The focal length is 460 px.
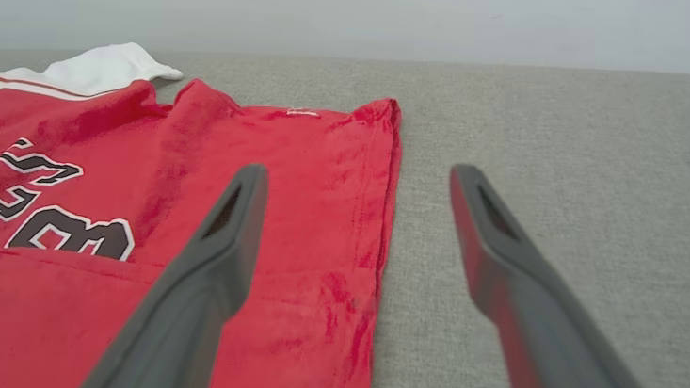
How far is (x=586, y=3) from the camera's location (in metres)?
0.514

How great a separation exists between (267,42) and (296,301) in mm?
472

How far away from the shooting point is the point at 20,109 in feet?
1.241

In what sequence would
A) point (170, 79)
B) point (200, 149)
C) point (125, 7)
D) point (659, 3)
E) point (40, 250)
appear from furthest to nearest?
point (125, 7) > point (659, 3) > point (170, 79) > point (200, 149) > point (40, 250)

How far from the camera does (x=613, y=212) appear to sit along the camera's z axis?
276mm

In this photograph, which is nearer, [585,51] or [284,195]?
[284,195]

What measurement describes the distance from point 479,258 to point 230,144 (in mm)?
277

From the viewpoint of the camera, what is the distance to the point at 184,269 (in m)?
0.078

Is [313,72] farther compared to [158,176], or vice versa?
[313,72]

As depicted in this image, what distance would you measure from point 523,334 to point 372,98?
326 millimetres

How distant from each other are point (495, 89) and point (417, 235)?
185 millimetres

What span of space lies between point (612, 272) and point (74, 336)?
0.279m

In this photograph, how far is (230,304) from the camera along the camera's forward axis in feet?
0.279

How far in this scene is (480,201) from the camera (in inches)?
3.63

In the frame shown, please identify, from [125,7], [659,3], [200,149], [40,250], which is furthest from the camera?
[125,7]

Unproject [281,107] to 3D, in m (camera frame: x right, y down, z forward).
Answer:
(-0.050, -0.069, 0.364)

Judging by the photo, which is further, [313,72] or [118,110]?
[313,72]

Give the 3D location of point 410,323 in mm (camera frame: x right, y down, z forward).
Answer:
(32, 63, 233)

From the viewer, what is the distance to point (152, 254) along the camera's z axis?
0.268 m

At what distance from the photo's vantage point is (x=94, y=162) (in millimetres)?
327

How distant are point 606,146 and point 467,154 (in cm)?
10.1

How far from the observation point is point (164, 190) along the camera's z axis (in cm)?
29.8

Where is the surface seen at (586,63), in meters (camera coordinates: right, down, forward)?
(0.307, -0.165, 0.565)
